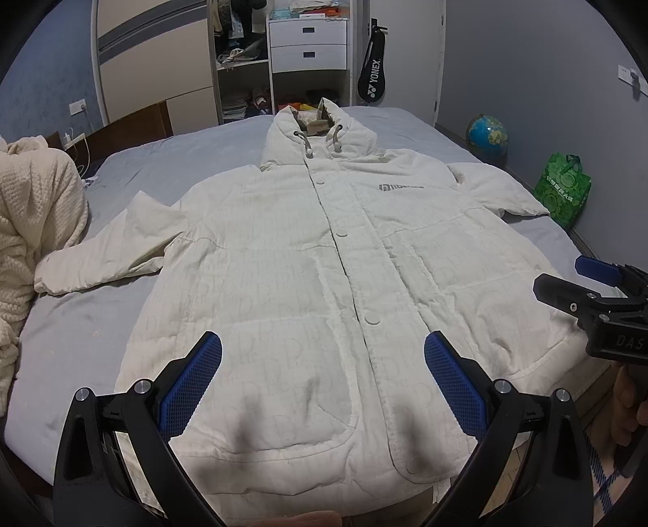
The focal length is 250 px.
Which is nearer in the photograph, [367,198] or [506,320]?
[506,320]

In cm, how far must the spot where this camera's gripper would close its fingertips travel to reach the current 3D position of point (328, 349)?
7.6

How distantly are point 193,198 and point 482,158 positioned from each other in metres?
1.681

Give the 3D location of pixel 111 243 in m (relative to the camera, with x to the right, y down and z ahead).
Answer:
(-0.395, -0.042, 0.337)

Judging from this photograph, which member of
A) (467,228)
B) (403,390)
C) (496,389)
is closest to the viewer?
(496,389)

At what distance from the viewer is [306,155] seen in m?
0.486

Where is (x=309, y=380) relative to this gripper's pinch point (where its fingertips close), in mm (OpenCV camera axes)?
(-10, 48, 38)

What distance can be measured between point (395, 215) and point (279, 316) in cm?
24.2

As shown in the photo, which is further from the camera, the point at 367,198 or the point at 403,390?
the point at 367,198

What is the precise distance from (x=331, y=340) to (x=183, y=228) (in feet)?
0.904

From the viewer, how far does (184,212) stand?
1.172ft

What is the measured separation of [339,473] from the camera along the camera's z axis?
5.09 inches

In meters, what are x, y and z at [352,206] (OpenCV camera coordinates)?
(0.047, -0.096, 0.387)

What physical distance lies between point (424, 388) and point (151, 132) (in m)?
1.422

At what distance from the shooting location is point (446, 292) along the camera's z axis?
0.242 metres

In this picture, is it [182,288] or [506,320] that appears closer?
[506,320]

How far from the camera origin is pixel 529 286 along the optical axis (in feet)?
0.739

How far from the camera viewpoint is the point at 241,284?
0.258m

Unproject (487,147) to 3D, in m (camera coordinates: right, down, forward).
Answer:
(1.048, -0.757, 1.202)

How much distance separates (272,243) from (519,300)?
0.317 m

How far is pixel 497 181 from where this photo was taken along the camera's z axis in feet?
1.410

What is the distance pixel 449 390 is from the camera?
0.264 ft

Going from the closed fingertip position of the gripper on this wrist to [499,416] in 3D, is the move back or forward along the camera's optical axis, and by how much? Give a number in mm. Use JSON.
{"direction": "back", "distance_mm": 82}

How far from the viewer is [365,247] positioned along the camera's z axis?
1.030 ft

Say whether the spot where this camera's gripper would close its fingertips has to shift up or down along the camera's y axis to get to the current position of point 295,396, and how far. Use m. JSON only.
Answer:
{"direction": "down", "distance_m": 0.057}

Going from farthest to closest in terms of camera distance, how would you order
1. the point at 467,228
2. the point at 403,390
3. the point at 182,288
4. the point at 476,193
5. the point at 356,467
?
the point at 476,193
the point at 467,228
the point at 182,288
the point at 403,390
the point at 356,467

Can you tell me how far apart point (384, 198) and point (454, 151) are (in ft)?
1.578
